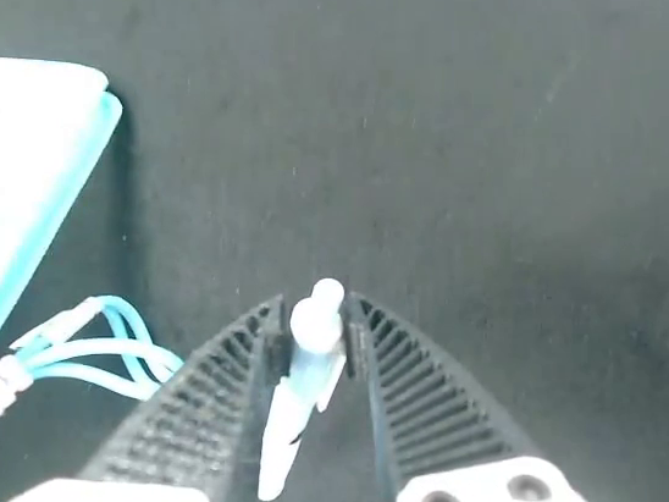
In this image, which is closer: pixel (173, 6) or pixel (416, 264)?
pixel (416, 264)
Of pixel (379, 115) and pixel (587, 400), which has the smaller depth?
pixel (587, 400)
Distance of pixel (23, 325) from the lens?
around 27.4 cm
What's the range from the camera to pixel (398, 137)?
around 30.2 cm
